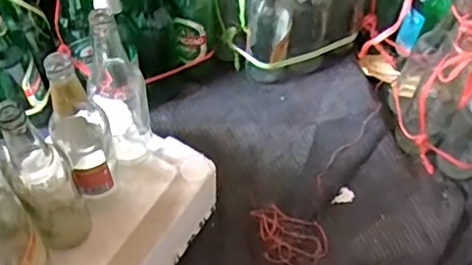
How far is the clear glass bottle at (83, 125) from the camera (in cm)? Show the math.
Opposite edges: (44, 60), (113, 189)
Physical span: about 17.0 cm
Span in the image = sqrt((113 - 44)^2 + (189 - 60)^2) = 146 px
Focal length: about 580 px
Distance from the camera = focal length * physical span / span in the image = 580 * 17.0 / 146 = 67.5 cm
